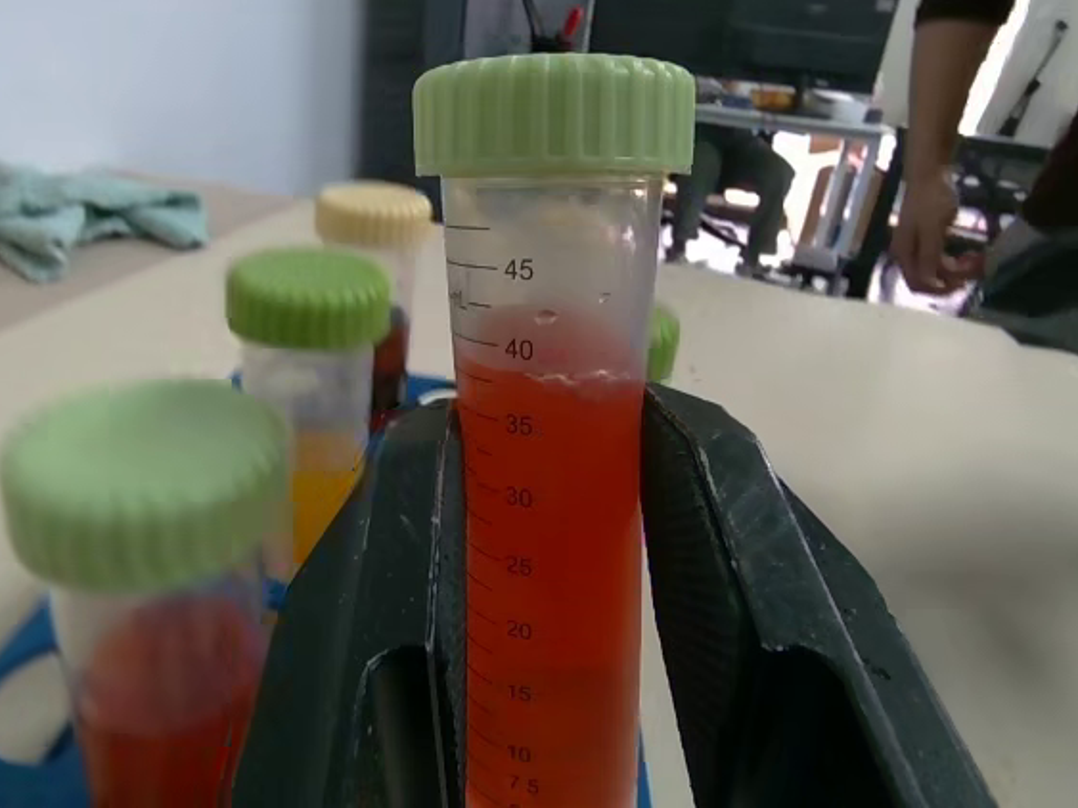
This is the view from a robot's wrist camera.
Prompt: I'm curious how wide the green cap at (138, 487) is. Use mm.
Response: About 36 millimetres

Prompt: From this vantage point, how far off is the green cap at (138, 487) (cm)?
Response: About 9.0 centimetres

